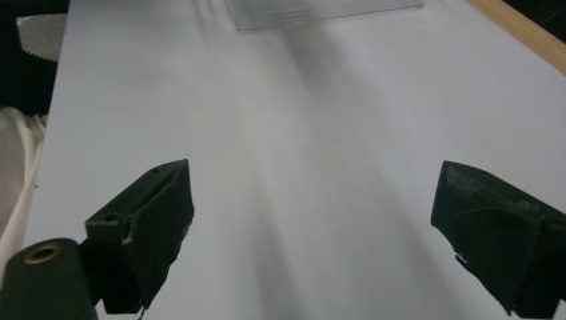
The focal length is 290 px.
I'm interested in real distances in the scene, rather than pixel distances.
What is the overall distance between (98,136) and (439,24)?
39.3 cm

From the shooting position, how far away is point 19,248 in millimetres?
191

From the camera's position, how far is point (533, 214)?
64mm

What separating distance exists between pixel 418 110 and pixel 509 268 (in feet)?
0.741

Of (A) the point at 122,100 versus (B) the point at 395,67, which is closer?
(A) the point at 122,100

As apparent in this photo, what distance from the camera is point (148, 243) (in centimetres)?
6.9

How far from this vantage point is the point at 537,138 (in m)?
0.254

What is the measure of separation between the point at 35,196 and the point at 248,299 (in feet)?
0.555

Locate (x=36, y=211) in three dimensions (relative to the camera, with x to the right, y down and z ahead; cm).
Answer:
(-17.0, 3.6, 19.9)

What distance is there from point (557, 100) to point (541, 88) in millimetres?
18

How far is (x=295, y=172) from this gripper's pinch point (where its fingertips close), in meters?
0.112

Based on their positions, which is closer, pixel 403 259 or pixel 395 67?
pixel 403 259

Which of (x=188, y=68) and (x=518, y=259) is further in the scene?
(x=188, y=68)

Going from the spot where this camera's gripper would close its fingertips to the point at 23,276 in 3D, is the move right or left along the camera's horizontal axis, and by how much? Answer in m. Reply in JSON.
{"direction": "left", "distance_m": 0.058}

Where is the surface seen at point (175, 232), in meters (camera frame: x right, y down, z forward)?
(-0.030, 0.020, 0.081)

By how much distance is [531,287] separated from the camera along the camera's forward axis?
0.064 m

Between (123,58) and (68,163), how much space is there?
13.1 cm

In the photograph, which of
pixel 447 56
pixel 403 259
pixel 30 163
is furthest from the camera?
pixel 447 56

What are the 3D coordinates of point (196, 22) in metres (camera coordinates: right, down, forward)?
(-0.100, -0.162, 0.339)

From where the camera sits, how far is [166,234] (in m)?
0.076

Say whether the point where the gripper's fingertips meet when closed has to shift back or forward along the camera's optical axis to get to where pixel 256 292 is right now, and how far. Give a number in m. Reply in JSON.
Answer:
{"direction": "forward", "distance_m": 0.062}

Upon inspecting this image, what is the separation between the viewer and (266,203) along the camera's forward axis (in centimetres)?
20.9

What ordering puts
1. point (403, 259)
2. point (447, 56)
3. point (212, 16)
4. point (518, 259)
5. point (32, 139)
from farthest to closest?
point (212, 16) → point (447, 56) → point (32, 139) → point (403, 259) → point (518, 259)

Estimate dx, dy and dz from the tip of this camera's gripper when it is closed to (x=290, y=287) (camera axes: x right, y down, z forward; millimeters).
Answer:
(-4, 72, 65)

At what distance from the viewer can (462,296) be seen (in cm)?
17.7

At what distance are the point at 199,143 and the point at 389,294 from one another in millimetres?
175

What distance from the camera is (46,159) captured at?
22.3cm
